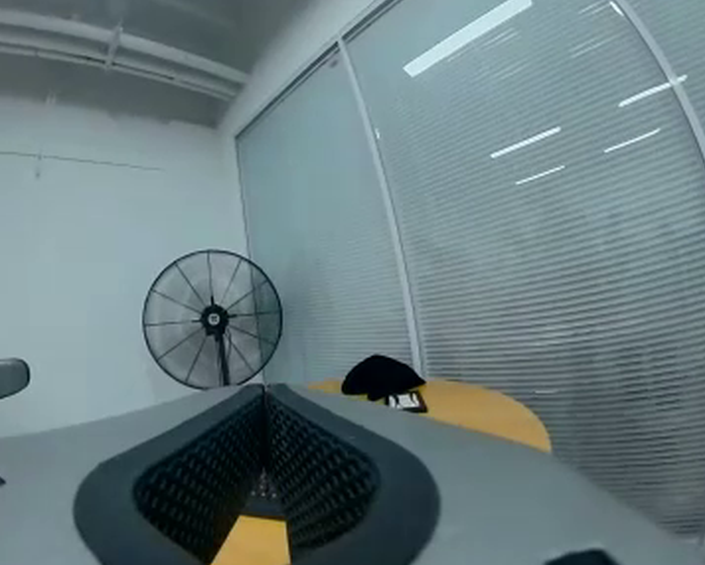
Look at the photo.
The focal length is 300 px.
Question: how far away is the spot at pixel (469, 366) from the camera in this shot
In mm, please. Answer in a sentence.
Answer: The depth is 1099 mm.

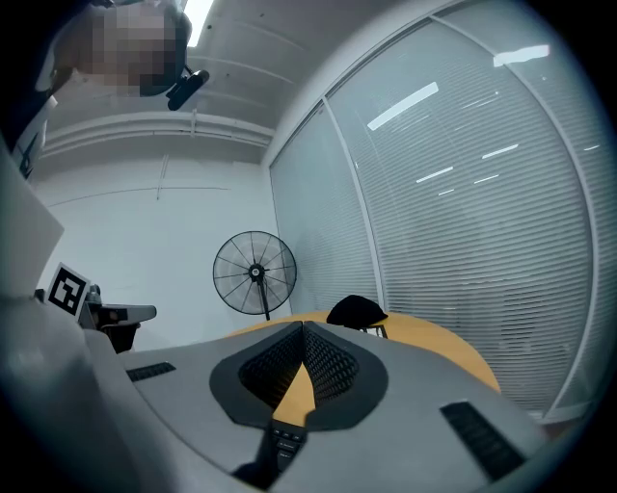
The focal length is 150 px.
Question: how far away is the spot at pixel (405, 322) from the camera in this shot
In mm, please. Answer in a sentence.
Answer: The depth is 499 mm.

